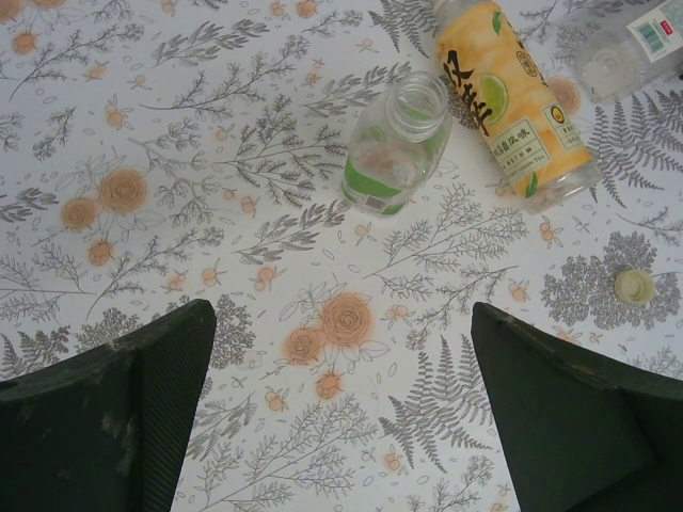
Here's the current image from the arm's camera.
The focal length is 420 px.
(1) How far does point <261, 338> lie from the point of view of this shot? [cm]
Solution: 35.0 centimeters, roughly.
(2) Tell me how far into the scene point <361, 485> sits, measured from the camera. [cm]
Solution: Estimated at 34.0 centimeters.
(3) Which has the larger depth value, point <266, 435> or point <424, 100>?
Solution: The more distant is point <266, 435>.
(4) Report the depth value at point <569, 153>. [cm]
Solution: I'd estimate 32.0 centimeters.
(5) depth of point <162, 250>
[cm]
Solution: Depth: 35.4 centimeters.
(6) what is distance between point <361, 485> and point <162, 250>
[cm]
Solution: They're about 25.6 centimeters apart.
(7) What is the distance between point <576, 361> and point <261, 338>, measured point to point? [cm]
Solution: Estimated: 28.8 centimeters.
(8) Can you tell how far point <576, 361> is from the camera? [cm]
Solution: 8.9 centimeters.
